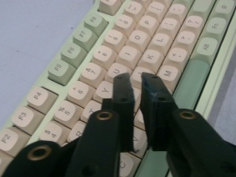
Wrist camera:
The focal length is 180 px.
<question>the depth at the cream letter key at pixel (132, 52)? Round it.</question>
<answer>roughly 0.15m</answer>
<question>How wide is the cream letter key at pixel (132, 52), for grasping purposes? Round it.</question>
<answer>roughly 0.02m</answer>
